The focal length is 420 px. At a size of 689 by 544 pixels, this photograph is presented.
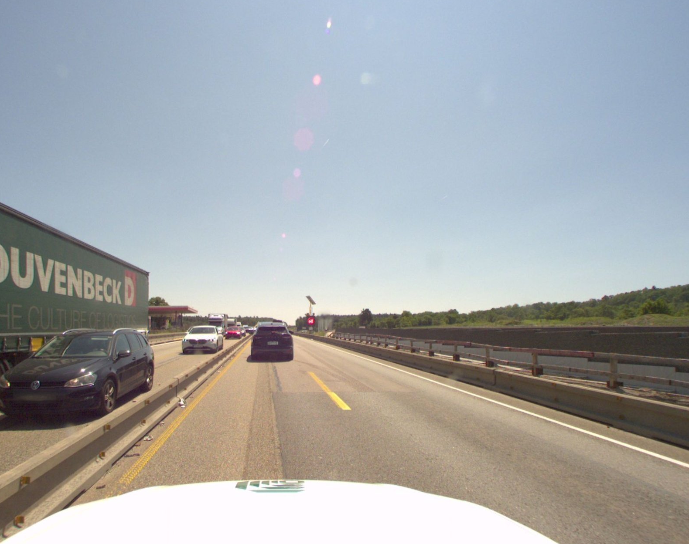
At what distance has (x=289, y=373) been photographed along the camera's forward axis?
12.6m

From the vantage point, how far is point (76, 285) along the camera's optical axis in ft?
35.6

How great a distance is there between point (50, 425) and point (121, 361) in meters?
1.77

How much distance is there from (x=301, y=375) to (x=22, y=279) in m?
7.64

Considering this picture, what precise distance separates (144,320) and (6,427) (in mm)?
12686

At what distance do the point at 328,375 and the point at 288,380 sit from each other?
1483 mm

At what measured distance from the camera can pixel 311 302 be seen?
221ft

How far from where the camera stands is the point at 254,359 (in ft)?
55.2

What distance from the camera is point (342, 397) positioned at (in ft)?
28.3

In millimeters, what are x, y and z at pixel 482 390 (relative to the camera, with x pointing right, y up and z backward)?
(3138, -2809, -10502)

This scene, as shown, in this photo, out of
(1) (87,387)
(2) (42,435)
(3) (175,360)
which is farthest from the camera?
(3) (175,360)

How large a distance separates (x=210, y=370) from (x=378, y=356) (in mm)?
10017

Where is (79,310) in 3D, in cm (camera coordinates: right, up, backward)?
(-765, -104, -1099)

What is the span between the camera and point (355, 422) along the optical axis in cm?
648

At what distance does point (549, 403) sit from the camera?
8752mm

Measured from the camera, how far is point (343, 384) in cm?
1069

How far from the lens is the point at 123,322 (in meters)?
14.8

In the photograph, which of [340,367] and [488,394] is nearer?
[488,394]

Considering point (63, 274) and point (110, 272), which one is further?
point (110, 272)

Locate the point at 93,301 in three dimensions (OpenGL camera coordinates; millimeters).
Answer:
(-7920, -860, -12160)

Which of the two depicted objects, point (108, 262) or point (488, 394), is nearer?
point (488, 394)

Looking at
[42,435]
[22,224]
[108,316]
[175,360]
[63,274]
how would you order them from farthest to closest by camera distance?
[175,360]
[108,316]
[63,274]
[22,224]
[42,435]

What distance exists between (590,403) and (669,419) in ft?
4.63
